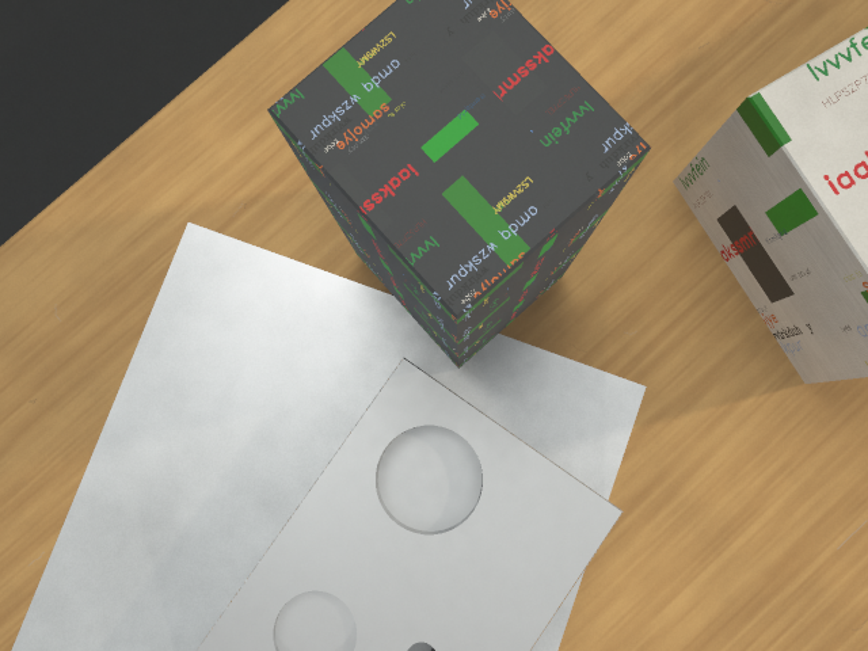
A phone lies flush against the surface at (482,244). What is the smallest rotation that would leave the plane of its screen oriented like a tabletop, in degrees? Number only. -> 0
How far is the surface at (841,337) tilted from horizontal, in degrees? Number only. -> 90
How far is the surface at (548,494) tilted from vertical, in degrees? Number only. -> 90
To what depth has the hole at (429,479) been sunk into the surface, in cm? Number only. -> 1
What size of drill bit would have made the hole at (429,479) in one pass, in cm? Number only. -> 4
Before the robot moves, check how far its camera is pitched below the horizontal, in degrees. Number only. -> 82
